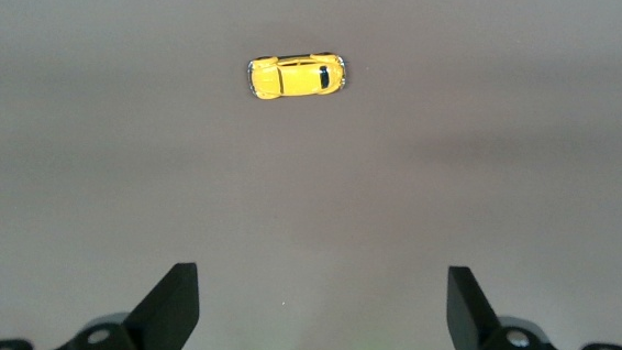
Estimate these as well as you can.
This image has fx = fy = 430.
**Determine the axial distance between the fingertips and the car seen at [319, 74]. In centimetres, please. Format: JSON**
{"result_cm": 31.8}

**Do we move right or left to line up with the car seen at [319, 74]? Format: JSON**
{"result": "left"}

